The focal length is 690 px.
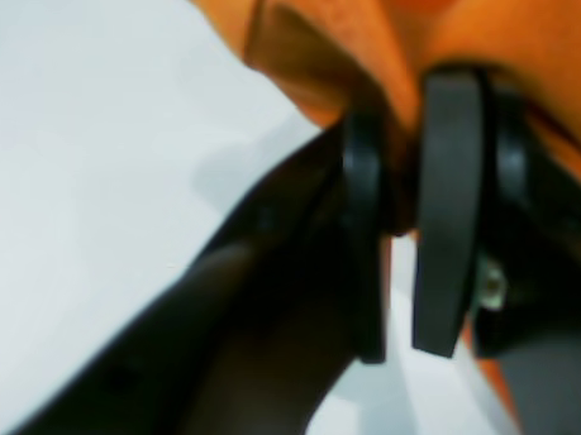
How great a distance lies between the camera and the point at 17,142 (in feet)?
0.684

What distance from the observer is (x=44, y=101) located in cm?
21.1

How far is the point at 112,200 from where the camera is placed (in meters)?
0.203

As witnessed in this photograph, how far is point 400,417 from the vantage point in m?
0.184

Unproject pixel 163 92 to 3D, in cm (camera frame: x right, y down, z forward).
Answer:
(-3.6, -3.7, 21.0)

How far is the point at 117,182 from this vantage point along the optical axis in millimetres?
204

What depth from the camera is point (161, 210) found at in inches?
7.94

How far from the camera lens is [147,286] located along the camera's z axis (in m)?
0.197

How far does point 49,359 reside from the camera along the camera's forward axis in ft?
0.635

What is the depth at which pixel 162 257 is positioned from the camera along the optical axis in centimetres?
19.8
